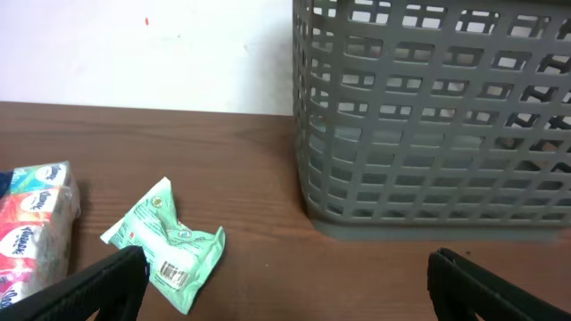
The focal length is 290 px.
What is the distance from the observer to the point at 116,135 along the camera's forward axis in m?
0.500

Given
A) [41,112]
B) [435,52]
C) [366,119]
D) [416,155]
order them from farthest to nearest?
1. [41,112]
2. [416,155]
3. [366,119]
4. [435,52]

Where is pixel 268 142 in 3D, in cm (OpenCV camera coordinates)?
(-3.4, -3.5, 52.5)

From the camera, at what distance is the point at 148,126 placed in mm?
543

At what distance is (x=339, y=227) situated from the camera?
12.82 inches

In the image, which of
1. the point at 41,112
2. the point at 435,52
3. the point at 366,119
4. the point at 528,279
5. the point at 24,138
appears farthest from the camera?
the point at 41,112

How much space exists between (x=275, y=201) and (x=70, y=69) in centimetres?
51.6

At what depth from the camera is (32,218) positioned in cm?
24.8

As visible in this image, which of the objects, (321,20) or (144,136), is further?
(144,136)

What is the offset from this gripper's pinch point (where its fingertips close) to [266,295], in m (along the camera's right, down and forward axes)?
(-0.019, 0.091, 0.173)

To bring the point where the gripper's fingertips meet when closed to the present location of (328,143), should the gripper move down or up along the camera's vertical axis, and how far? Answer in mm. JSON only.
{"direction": "up", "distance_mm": 50}

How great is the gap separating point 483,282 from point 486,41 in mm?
192

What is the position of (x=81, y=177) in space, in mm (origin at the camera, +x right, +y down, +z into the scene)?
(-283, 23, 394)

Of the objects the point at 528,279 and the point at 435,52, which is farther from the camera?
the point at 528,279

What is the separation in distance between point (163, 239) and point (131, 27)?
0.464m

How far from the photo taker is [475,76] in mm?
210

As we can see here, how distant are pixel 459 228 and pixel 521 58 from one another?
199 millimetres

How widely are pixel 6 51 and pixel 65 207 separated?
48.2 centimetres

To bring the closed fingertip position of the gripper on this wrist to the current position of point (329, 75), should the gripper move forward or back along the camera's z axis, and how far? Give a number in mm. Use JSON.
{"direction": "forward", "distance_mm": 134}

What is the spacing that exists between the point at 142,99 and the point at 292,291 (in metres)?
0.523

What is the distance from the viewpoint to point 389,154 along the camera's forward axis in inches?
10.18

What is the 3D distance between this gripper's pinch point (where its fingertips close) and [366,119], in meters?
0.163

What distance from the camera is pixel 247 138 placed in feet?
1.748

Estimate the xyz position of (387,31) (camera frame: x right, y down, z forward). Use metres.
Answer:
(0.066, -0.086, 0.191)

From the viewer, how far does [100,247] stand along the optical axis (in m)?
0.299

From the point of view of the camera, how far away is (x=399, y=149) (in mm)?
249
